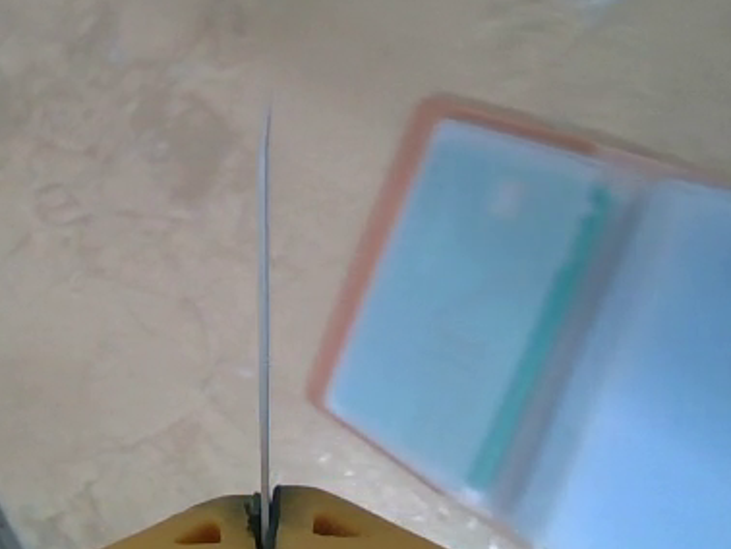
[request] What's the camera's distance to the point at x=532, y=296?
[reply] Approximately 0.206 m.
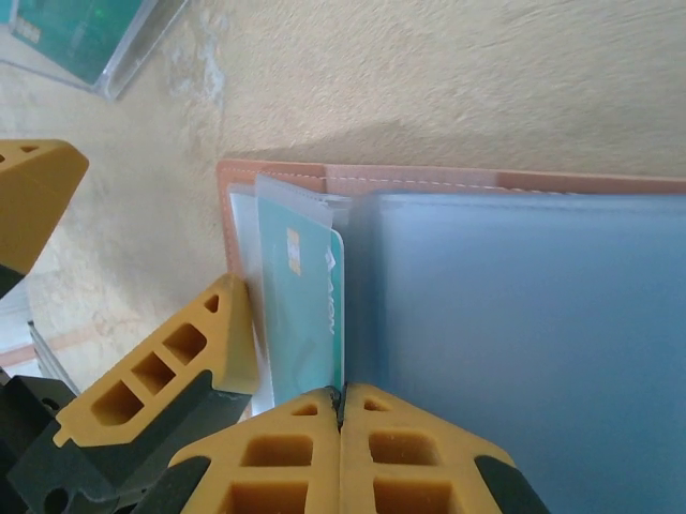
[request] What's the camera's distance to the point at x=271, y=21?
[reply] Approximately 0.115 m.
